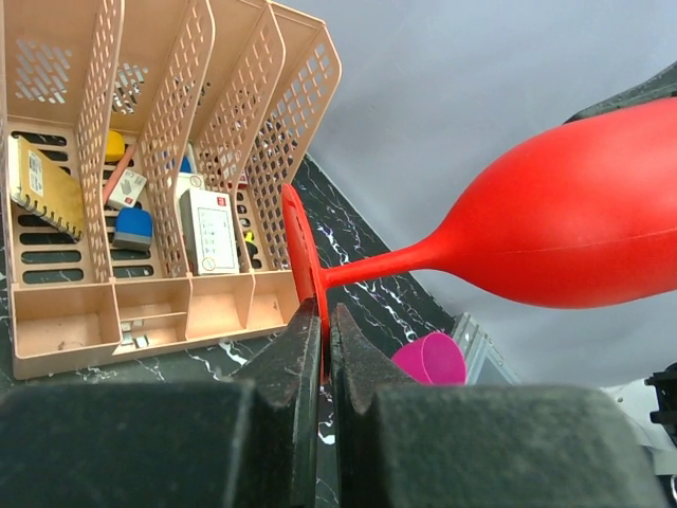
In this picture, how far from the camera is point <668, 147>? 0.142 m, roughly.
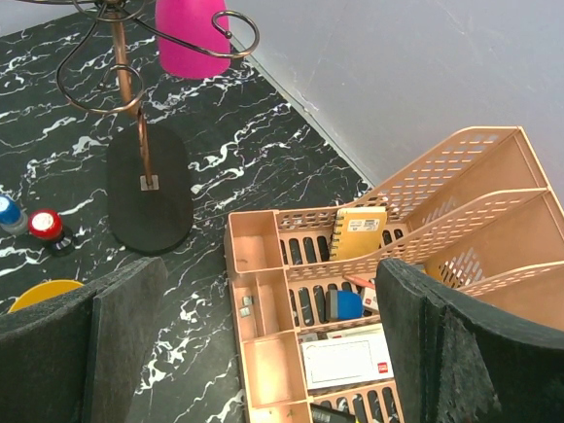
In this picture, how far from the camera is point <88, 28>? 0.706 m, roughly.
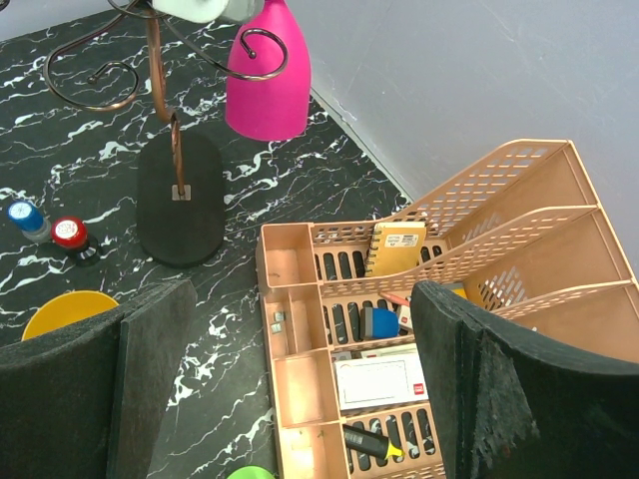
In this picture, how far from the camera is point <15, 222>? 0.461 m, roughly.
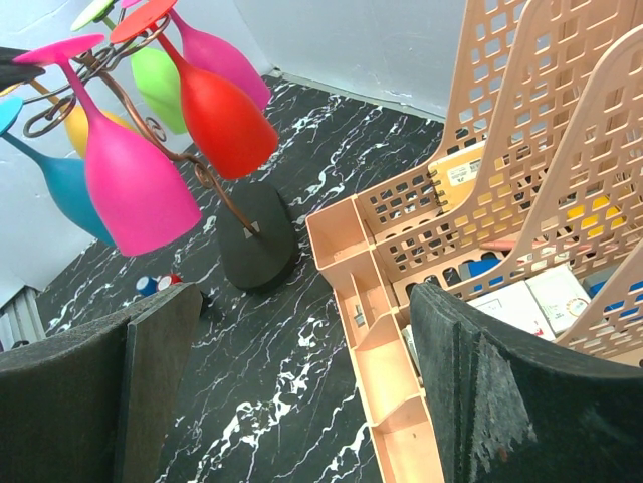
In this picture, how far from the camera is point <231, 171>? 0.431 m, roughly.
